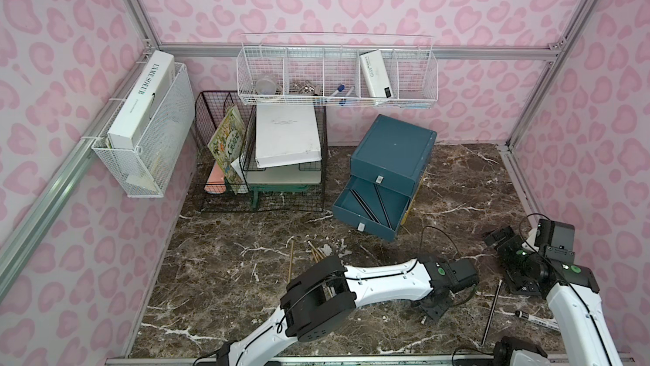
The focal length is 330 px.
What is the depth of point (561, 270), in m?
0.560
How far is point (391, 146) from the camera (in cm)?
91.7
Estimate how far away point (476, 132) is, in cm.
124.1
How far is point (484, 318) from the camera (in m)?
0.835
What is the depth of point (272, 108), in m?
1.000
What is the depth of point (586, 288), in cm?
53.5
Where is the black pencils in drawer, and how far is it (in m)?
(366, 208), 0.952 m
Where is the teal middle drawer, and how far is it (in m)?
(380, 210), 0.947 m
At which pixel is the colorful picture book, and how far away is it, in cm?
(228, 145), 101.3 cm
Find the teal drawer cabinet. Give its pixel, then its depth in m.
(392, 152), 0.902 m
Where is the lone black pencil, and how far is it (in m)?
(492, 308), 0.847 m
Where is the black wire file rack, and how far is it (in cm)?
(249, 157), 94.0 cm
